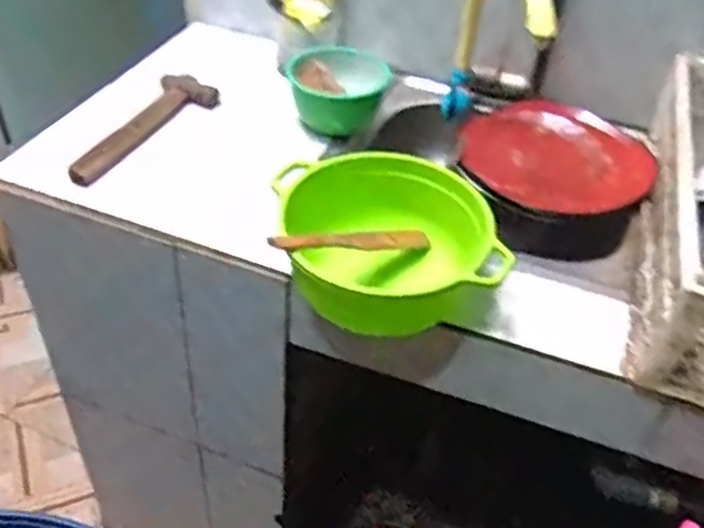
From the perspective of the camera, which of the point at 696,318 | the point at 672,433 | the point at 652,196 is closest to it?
the point at 696,318

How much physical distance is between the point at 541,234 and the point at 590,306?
0.176 metres

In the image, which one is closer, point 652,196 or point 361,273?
point 361,273

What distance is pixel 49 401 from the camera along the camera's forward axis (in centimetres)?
165.0

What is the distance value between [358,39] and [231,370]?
529mm

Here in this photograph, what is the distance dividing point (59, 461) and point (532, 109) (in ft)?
3.979

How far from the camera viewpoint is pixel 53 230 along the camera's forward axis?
86.3 centimetres

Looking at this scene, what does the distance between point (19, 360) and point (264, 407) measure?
95.0 centimetres

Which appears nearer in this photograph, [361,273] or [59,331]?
[361,273]

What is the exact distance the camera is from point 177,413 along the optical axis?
1083mm

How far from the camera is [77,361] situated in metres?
1.063

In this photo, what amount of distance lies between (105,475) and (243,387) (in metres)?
0.372

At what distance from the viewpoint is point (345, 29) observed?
1.045 meters

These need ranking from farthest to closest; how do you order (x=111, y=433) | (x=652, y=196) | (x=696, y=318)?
(x=111, y=433) > (x=652, y=196) > (x=696, y=318)

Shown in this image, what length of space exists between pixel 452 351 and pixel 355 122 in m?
0.385

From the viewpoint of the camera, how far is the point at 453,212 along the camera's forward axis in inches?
28.93

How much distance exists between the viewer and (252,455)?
3.571 ft

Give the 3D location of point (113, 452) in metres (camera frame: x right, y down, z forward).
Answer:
(-0.399, 0.315, 1.165)

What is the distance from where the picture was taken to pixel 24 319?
5.765 ft

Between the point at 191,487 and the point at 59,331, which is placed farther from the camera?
the point at 191,487

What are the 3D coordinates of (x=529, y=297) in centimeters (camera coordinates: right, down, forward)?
(18.9, 3.6, 74.0)

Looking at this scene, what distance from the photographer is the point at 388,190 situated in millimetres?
719

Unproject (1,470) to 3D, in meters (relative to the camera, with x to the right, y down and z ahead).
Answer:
(-0.752, 0.443, 1.494)
